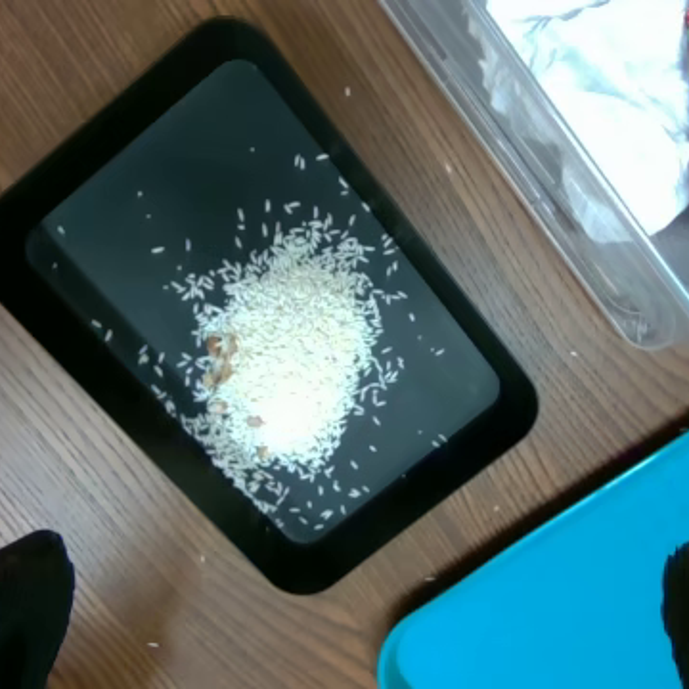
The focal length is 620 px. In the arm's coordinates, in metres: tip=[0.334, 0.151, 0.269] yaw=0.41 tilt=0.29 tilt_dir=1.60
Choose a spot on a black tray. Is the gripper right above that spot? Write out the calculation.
Black tray: at (184, 154)
Spot straight below the gripper: (321, 315)
Offset right in the picture: about -0.075 m
Offset up in the picture: about 0.090 m
Picture right, in the arm's axes = (cos(yaw), sin(yaw)) = (cos(0.41), sin(0.41)) = (0.917, 0.399)
Picture up, in the arm's axes = (-sin(yaw), cos(yaw)) = (-0.399, 0.917)
Move = offset right * picture right + offset up * picture up = -0.075 * (0.917, 0.399) + 0.090 * (-0.399, 0.917) = (-0.105, 0.053) m
New position = tip + move = (0.334, 0.151) + (-0.105, 0.053) = (0.229, 0.204) m
Length of the move = sqrt((-0.105)^2 + 0.053^2) = 0.118 m
Lined up (within 0.02 m)? 0.118 >= 0.02, so no
